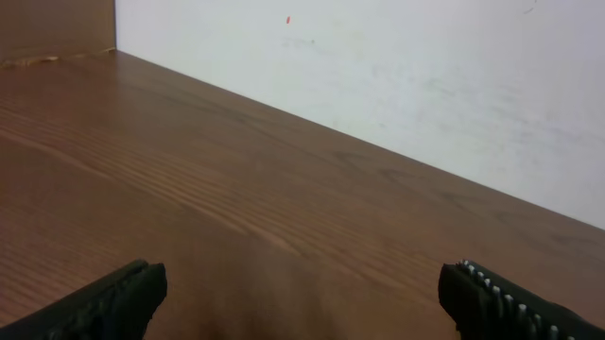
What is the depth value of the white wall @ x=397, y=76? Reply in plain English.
0.549 meters, roughly.
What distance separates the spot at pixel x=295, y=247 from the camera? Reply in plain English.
0.330 meters, roughly.
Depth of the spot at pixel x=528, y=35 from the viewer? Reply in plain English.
Roughly 0.478 meters from the viewpoint.
